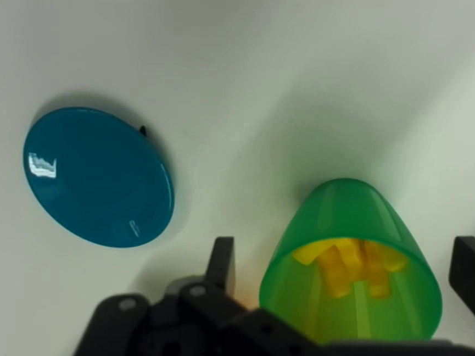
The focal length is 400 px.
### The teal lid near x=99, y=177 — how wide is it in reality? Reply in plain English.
Roughly 9.7 cm.

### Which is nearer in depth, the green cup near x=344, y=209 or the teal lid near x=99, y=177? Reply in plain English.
The green cup, by the look of it.

